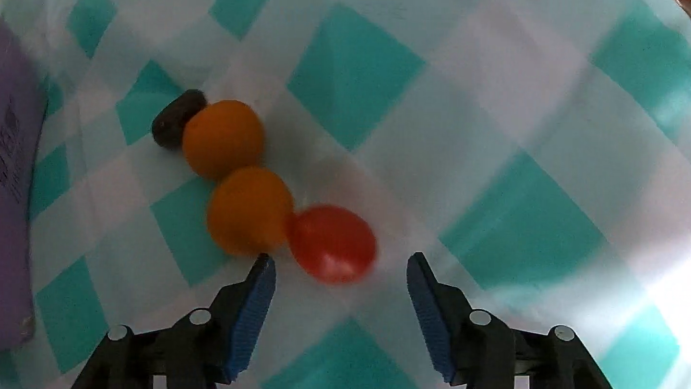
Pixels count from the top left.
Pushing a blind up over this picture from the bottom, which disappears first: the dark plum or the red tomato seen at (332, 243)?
The red tomato.
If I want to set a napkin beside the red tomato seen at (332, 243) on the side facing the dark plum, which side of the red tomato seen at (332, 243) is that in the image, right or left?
Left.
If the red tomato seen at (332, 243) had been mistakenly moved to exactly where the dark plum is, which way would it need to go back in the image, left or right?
Right.
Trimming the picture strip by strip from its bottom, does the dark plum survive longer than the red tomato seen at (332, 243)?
Yes.
